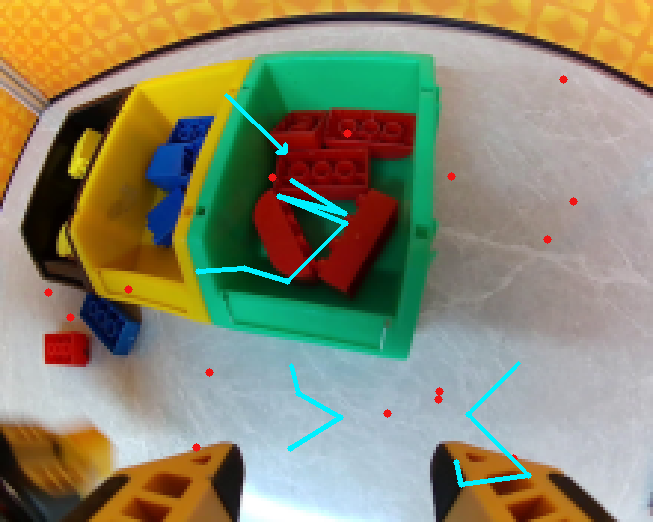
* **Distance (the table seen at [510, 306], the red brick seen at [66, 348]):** 37.7 centimetres
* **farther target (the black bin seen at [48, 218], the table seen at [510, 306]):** The black bin
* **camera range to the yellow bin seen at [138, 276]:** 20.9 centimetres
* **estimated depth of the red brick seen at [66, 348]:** 24.5 centimetres
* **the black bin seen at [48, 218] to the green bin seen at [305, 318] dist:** 29.8 centimetres
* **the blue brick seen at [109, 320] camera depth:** 23.6 centimetres
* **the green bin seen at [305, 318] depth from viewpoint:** 18.6 centimetres
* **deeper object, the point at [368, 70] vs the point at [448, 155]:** The point at [448, 155]
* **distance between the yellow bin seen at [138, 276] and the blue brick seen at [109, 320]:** 6.6 centimetres
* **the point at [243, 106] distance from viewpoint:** 18.2 centimetres
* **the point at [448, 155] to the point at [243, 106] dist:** 15.2 centimetres
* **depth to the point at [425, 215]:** 14.8 centimetres
